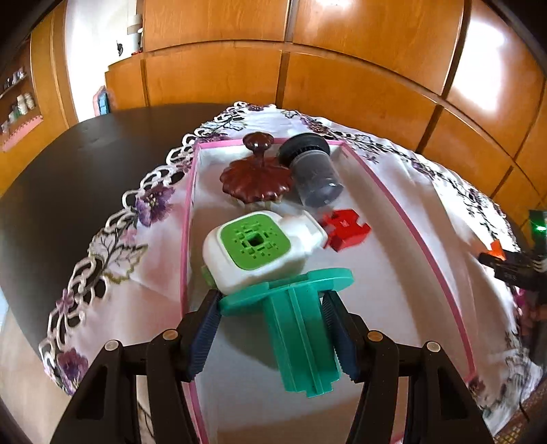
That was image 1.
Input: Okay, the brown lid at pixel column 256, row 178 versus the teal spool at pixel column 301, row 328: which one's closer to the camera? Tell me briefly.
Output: The teal spool is closer.
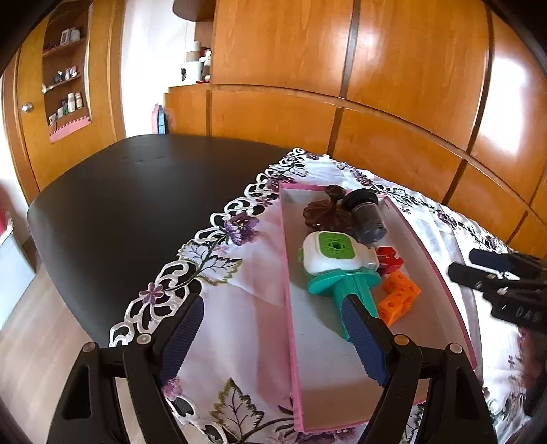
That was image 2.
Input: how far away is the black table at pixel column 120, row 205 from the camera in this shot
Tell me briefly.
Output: I'd estimate 0.286 m.
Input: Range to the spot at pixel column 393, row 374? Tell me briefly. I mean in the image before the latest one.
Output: Its depth is about 0.051 m.
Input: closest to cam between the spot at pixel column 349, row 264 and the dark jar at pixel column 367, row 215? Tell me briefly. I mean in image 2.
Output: The spot at pixel column 349, row 264 is closer.
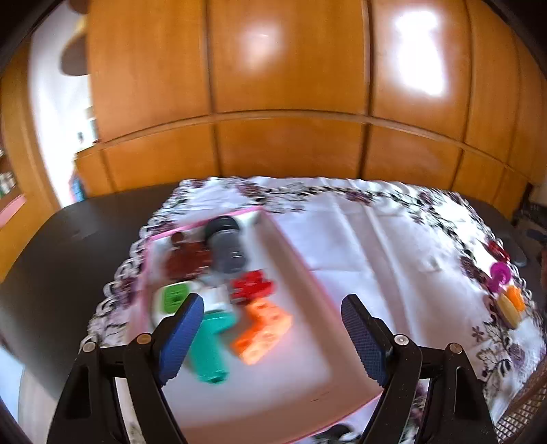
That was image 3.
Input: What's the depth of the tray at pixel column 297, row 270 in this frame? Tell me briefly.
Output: Maybe 0.245 m.
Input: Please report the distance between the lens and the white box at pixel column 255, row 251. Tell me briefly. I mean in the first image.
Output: I'd estimate 0.113 m.
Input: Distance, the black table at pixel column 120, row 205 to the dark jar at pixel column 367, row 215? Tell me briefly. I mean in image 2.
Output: My estimate is 0.378 m.
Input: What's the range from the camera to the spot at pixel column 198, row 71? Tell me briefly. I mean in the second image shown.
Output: About 0.537 m.
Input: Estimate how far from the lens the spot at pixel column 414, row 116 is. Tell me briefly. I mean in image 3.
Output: Roughly 0.394 m.
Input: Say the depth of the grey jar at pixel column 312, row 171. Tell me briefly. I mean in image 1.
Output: I'd estimate 0.175 m.
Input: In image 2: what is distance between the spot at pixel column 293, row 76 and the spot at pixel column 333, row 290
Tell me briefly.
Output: My estimate is 0.508 m.
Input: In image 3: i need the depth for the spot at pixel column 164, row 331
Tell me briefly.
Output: Roughly 0.074 m from the viewpoint.
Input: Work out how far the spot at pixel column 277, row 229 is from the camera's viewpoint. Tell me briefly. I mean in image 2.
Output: It's about 0.266 m away.
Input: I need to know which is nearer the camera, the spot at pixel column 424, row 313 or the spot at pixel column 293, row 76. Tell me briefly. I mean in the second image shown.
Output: The nearer one is the spot at pixel column 424, row 313.
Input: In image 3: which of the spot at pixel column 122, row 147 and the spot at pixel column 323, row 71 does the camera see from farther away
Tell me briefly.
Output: Probably the spot at pixel column 122, row 147.
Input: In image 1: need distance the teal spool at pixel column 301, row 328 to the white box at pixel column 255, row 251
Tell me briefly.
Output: 0.047 m or so.
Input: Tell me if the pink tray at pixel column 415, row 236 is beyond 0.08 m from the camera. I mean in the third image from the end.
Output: Yes.
